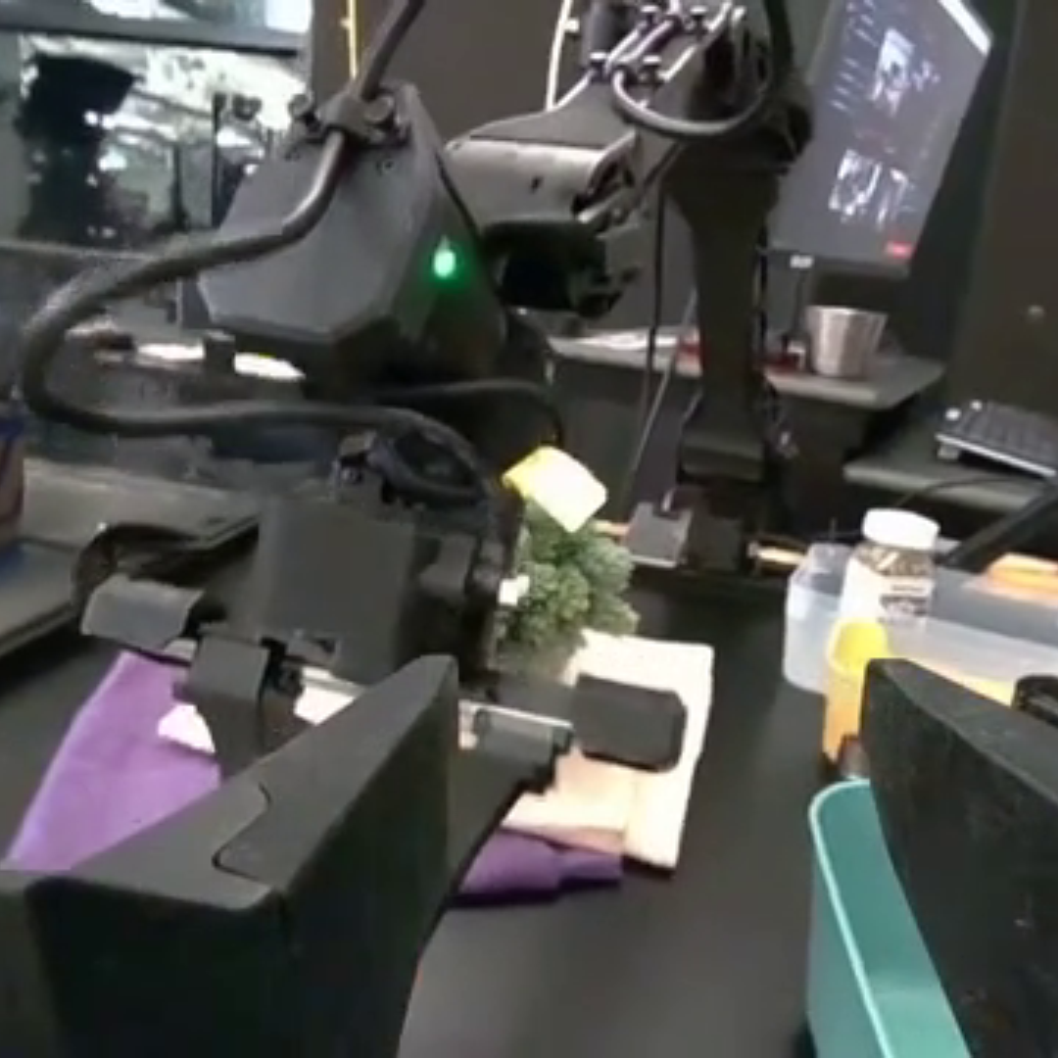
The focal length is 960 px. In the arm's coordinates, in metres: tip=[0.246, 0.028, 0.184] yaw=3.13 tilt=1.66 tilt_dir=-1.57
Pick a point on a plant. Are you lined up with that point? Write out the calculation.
Plant: pixel (577, 568)
Where the gripper would land if it went straight down: below the picture
Error right in the picture ~ 0.014 m
Error up in the picture ~ 0.346 m
Picture right, in the arm's axes = (cos(yaw), sin(yaw)) = (cos(3.13), sin(3.13)) = (-1.000, 0.012)
Picture up, in the arm's axes = (-sin(yaw), cos(yaw)) = (-0.012, -1.000)
Move = error right * picture right + error up * picture up = 0.014 * (-1.000, 0.012) + 0.346 * (-0.012, -1.000) = (-0.018, -0.346) m
Goal = tip + move = (0.246, 0.028) + (-0.018, -0.346) = (0.228, -0.318) m
Length of the move = sqrt((-0.018)**2 + (-0.346)**2) = 0.346 m
Lined up (within 0.02 m)? 0.346 >= 0.02, so no
